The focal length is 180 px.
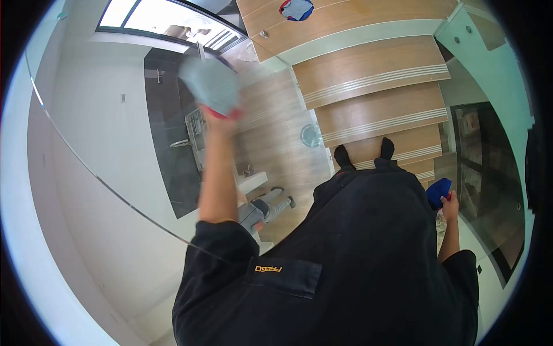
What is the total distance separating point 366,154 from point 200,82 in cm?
112.8

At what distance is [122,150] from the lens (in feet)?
5.138

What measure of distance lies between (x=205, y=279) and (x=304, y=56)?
0.972 m

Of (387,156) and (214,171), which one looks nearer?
(214,171)

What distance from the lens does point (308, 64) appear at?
814 mm

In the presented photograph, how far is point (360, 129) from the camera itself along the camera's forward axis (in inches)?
36.56

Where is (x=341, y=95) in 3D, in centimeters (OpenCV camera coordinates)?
(37.4, -38.6, 80.6)

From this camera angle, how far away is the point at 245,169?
2837mm

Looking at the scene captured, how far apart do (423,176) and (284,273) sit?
4.978 feet

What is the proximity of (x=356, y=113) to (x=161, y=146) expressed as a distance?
210.4 centimetres

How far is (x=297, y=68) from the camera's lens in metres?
0.850

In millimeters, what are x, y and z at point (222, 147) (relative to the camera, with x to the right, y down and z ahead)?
(-98, -48, 364)

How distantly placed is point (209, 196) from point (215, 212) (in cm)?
3.7

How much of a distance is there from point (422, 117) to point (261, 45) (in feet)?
3.370

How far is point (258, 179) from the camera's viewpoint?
2.602 metres

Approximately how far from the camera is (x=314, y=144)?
219.7 cm

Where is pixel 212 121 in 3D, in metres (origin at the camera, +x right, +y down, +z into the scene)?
(-0.120, -0.102, 0.351)

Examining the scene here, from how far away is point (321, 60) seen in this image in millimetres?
775

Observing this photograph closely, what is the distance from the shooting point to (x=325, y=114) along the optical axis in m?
1.001
